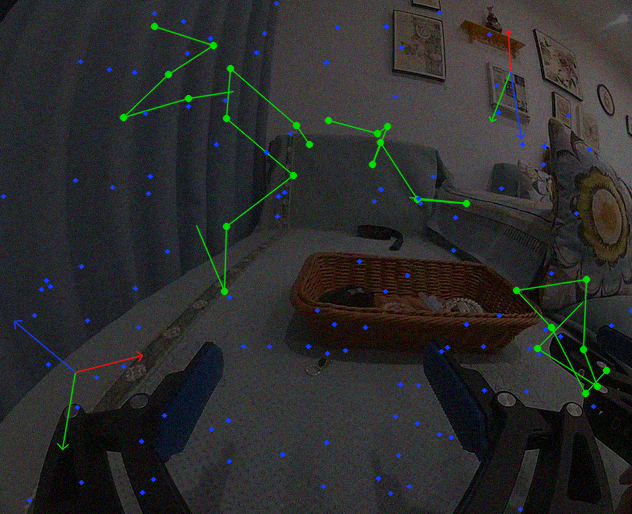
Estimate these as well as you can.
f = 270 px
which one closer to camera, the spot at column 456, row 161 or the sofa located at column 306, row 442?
the sofa located at column 306, row 442
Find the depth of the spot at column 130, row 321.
roughly 32.8 cm
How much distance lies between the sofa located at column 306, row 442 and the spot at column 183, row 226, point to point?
roughly 68.4 cm
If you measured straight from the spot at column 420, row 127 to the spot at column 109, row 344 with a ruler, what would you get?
roughly 149.0 cm
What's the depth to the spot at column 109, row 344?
roughly 26.1 cm
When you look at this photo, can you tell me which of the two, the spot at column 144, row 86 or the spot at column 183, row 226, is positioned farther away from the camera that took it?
the spot at column 183, row 226
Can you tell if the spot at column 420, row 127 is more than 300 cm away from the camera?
no
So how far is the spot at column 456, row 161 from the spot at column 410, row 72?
roughly 54.7 cm
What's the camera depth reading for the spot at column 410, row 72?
roughly 114.1 cm
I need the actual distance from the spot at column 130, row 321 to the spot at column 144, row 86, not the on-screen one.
roughly 50.5 cm
